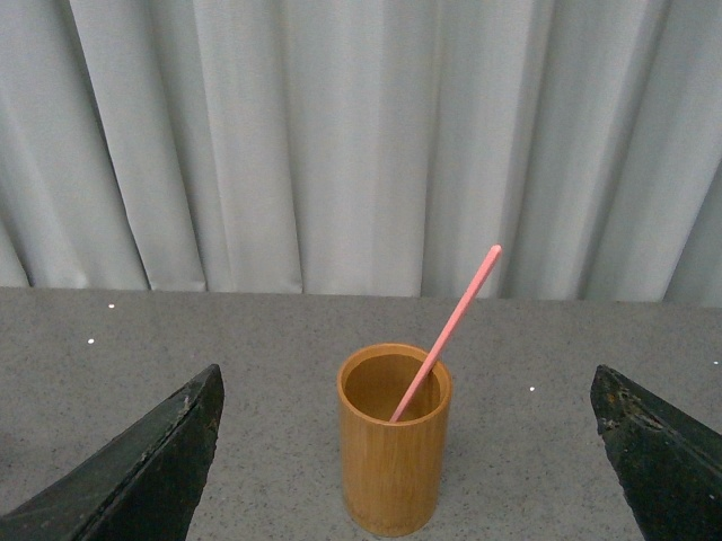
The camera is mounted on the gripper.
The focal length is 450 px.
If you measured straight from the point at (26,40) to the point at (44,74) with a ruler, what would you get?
Around 3 cm, point to point.

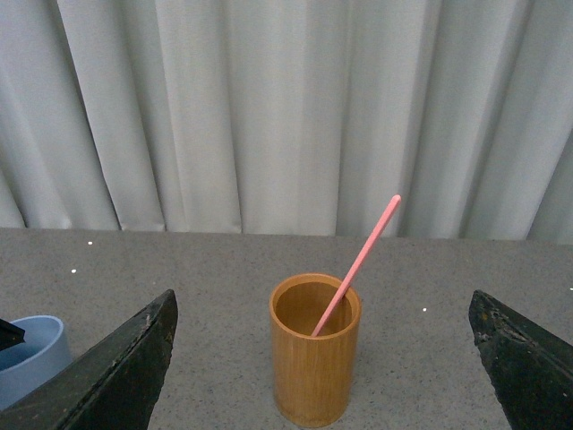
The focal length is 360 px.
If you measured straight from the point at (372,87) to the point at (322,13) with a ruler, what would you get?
Around 13 cm, point to point.

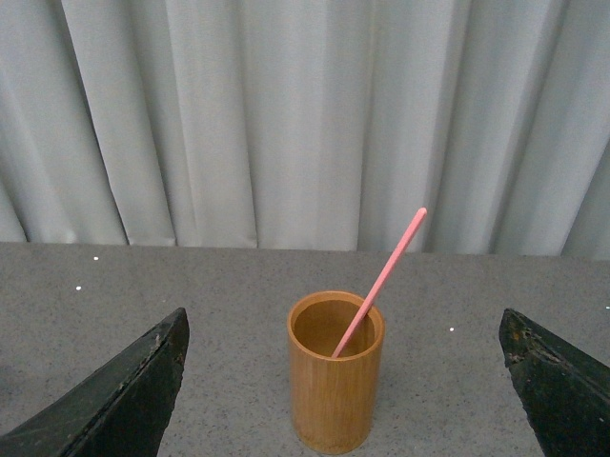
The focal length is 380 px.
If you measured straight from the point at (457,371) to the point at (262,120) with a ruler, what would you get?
Around 42 cm, point to point.

